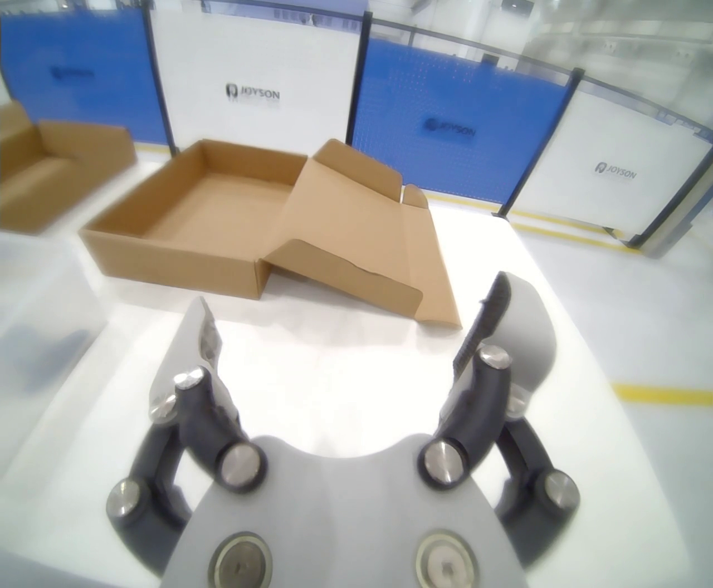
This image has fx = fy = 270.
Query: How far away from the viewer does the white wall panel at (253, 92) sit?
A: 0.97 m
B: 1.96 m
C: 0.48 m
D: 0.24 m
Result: B: 1.96 m
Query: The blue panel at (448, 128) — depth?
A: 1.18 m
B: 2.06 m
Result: B: 2.06 m
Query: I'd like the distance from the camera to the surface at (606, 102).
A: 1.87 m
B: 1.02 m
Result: A: 1.87 m
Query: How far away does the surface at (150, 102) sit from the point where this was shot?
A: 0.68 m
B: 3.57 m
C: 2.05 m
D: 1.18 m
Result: C: 2.05 m
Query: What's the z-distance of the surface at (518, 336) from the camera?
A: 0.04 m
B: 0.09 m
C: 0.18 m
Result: B: 0.09 m
